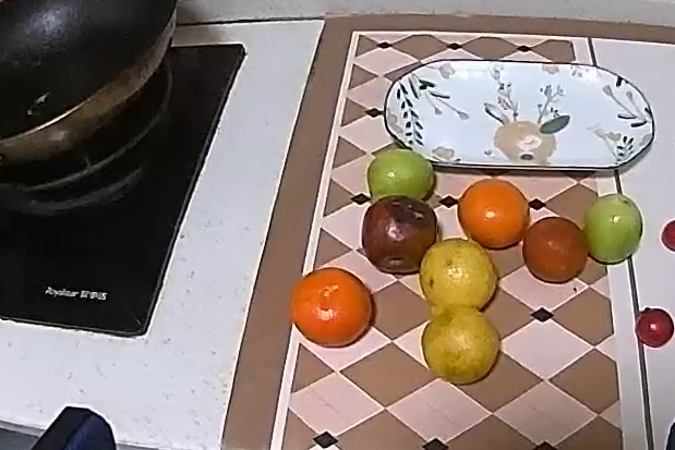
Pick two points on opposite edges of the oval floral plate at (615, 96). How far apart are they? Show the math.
Actual size ~ 28.0 cm
Edge pixels: (383, 112), (653, 119)
Size in the image = sqrt((653 - 383)**2 + (119 - 112)**2) = 270 px
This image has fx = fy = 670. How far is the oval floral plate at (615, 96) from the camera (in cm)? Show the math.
Depth = focal length * actual size / size in the image = 670 * 28.0 / 270 = 69.5 cm
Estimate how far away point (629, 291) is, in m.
0.549
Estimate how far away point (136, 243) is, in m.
0.606
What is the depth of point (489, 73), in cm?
71.4
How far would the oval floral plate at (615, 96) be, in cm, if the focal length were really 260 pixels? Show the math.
Depth = focal length * actual size / size in the image = 260 * 28.0 / 270 = 27.0 cm
